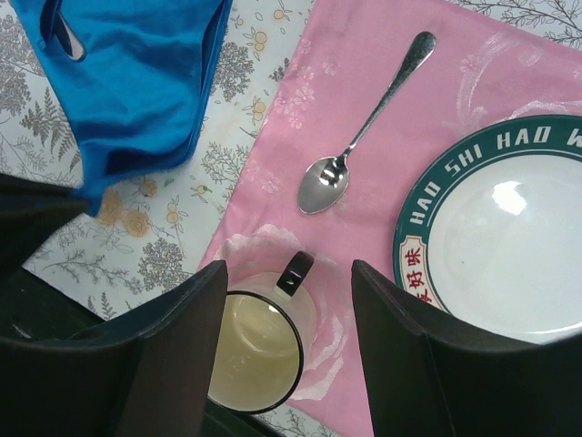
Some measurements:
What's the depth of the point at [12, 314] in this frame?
approximately 416 mm
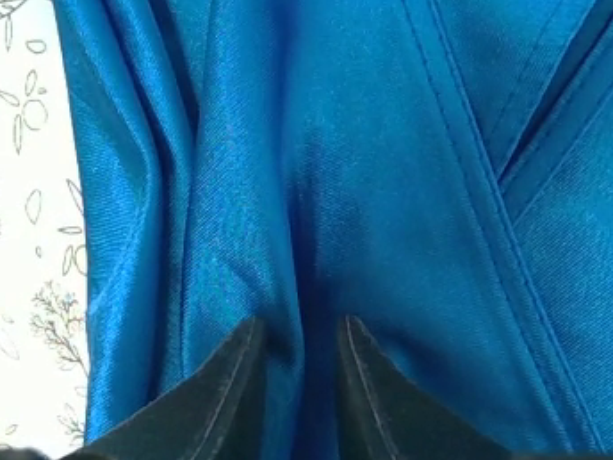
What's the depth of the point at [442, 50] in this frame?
approximately 141 mm
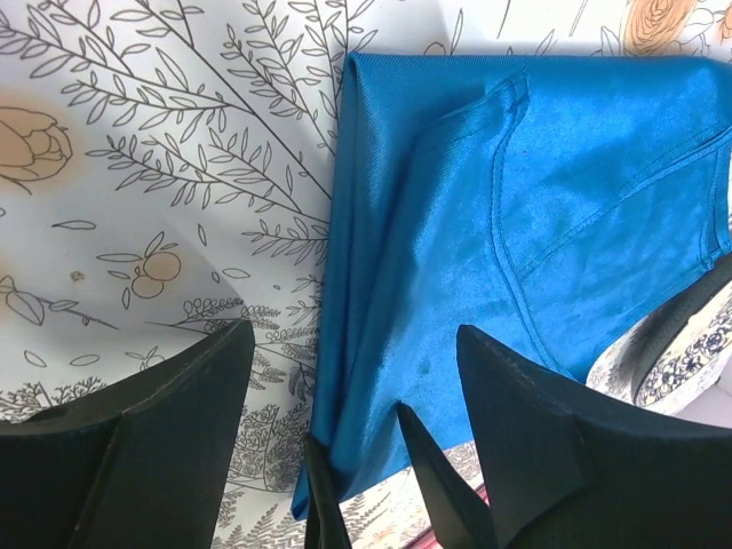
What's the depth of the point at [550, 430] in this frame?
approximately 77 mm
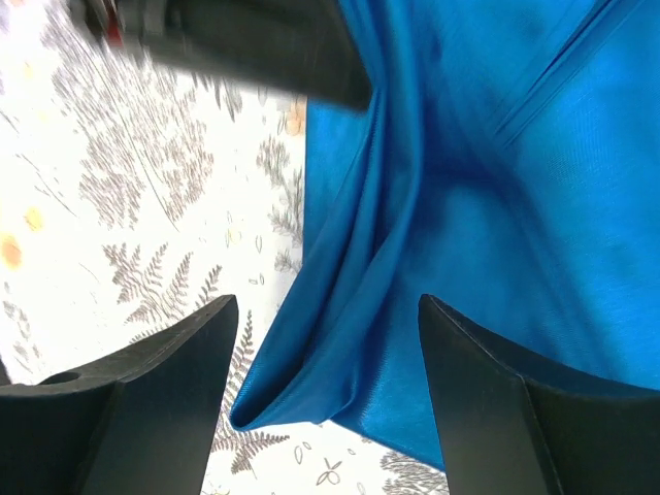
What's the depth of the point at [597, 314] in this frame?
approximately 146 mm
